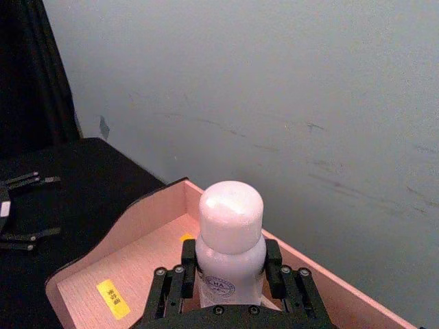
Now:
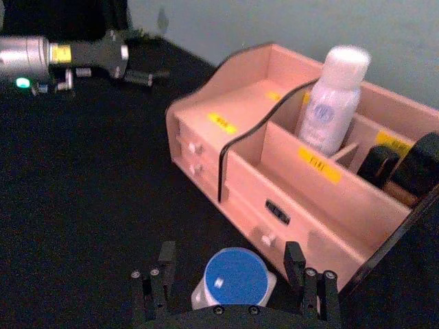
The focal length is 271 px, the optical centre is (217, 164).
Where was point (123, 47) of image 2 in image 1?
[4, 204]
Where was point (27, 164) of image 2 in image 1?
out of view
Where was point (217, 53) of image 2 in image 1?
[153, 163]
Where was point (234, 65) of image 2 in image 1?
[137, 212]
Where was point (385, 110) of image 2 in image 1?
hidden
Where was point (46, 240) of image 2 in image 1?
out of view
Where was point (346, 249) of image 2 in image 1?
out of view
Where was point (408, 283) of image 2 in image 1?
out of view
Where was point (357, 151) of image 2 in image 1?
out of view
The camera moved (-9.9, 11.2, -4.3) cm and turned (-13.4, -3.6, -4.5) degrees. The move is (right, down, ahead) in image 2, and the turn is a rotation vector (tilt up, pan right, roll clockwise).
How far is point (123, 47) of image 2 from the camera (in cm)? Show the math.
Same point in image 1: (4, 204)
Lens distortion: small
Without the rotation = (4, 204) rotated by (13.4, 3.6, 4.5) degrees = (30, 125)
Parallax in x = 30 − 123 = -93 px
Pixels from centre = 30 − 217 = -187 px
Depth = (focal length × move right − pixels from centre × move ahead) ÷ parallax = (271 × (-9.9) − (-187) × (-4.3)) ÷ (-93) = (-2682.9 − 804.1) ÷ (-93) = -3487 ÷ (-93) = 37.5 cm
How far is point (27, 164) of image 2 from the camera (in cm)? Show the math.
Same point in image 1: out of view, so can't triangulate
Depth ≈ 39.1 cm
